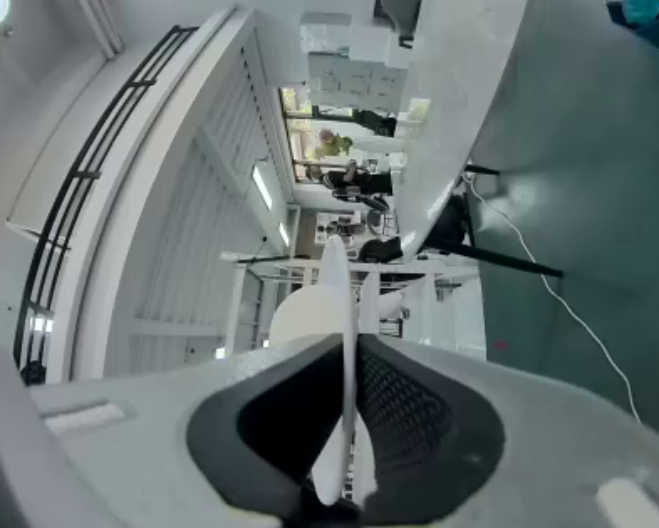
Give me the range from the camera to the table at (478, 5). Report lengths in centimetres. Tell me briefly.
The camera is separated from the table at (478, 5) by 28.3 cm.
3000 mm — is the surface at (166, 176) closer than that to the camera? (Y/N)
Y.
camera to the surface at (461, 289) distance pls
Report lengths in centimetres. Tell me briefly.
The distance from the camera to the surface at (461, 289) is 199.1 cm.
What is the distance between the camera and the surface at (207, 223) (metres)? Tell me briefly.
The camera is separated from the surface at (207, 223) by 3.069 m.
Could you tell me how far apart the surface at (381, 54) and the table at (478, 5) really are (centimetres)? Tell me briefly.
Going straight from the surface at (381, 54) to the table at (478, 5) covers 304.7 cm.
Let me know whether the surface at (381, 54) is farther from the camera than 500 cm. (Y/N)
N.
